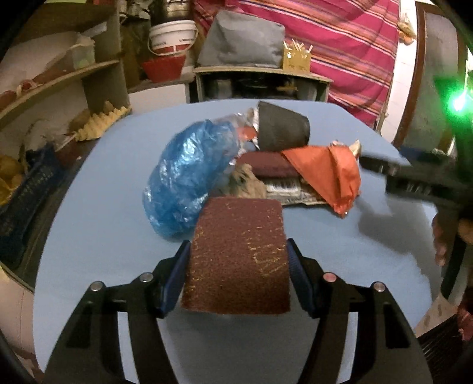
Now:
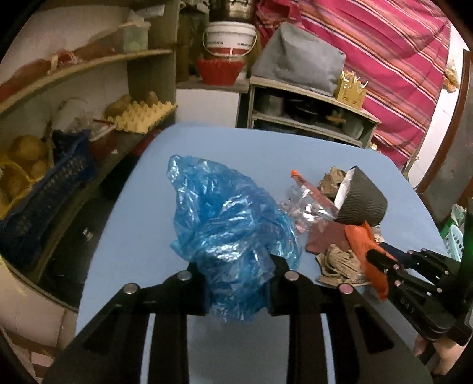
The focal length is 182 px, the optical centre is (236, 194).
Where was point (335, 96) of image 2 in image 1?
[281, 66]
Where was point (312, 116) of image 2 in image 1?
[262, 90]
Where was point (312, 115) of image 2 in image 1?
[262, 89]
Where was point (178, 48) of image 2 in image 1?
[123, 57]
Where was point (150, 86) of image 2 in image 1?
[106, 97]
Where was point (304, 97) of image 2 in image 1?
[250, 73]
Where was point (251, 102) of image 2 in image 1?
[199, 89]
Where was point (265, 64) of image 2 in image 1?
[208, 52]
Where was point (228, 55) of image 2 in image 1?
[172, 53]
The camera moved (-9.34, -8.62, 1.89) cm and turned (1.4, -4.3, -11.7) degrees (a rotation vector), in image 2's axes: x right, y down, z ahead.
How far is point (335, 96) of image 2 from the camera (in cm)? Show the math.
Same point in image 1: (281, 66)
Lens distortion: too large to triangulate
Depth by eye ≈ 77.3 cm
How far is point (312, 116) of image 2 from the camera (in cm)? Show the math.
Same point in image 1: (262, 90)
Lens distortion: too large to triangulate
Depth by eye ≈ 88.5 cm
